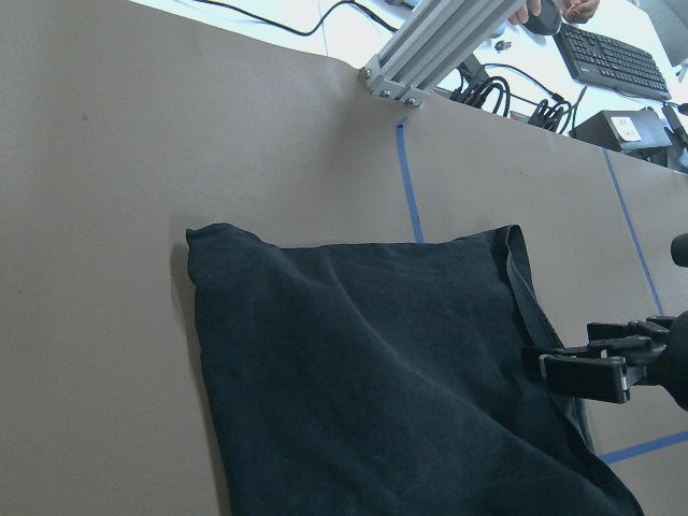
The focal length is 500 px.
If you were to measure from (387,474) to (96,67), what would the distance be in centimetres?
35.3

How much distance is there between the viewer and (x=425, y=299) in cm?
43.3

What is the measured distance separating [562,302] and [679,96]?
3.614 feet

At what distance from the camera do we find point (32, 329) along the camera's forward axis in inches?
10.80

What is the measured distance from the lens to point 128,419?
0.284 metres

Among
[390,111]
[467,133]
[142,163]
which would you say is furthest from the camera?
[467,133]

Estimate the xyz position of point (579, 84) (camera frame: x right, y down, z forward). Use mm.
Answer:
(484, -363, 1026)

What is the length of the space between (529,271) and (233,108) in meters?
0.337

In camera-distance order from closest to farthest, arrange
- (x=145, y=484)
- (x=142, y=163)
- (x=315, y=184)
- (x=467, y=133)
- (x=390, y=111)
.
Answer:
1. (x=145, y=484)
2. (x=142, y=163)
3. (x=315, y=184)
4. (x=390, y=111)
5. (x=467, y=133)

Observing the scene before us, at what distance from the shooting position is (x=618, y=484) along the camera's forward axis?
465mm

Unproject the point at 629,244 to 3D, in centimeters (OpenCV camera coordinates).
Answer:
(38.5, -2.2, 67.5)

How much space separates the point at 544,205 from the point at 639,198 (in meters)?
0.247

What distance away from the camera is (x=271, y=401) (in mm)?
327

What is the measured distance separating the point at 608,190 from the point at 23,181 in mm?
691

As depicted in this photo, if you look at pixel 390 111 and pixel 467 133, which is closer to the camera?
pixel 390 111

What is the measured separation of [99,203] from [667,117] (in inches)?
48.23

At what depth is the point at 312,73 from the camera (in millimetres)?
463

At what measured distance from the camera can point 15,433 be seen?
25.4cm

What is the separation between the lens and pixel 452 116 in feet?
1.838

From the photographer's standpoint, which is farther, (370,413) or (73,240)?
(370,413)

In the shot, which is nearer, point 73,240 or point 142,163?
point 73,240

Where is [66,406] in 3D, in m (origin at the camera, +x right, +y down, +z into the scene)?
(-0.150, 0.079, 0.270)

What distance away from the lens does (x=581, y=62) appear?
1.036m
